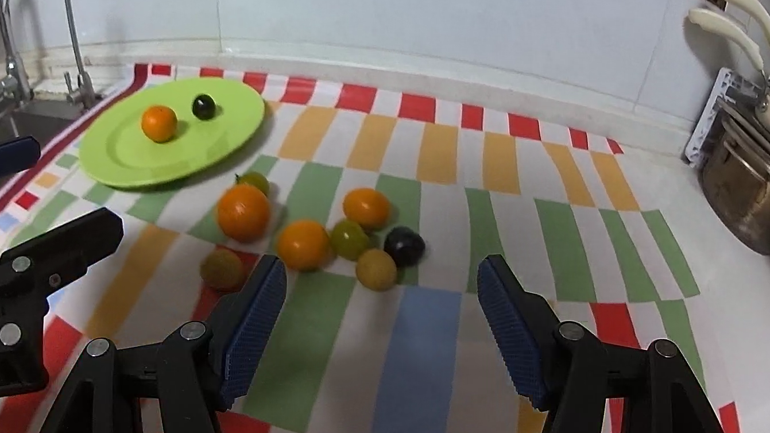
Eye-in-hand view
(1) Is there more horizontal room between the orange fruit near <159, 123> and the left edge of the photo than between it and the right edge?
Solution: no
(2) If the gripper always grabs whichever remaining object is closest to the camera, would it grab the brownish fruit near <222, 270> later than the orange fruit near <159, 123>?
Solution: no
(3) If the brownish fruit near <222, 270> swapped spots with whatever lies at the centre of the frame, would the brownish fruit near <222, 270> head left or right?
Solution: right
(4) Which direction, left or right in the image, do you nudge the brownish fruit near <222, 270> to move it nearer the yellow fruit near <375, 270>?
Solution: right
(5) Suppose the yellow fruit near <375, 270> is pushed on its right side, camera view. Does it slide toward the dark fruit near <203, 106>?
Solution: yes
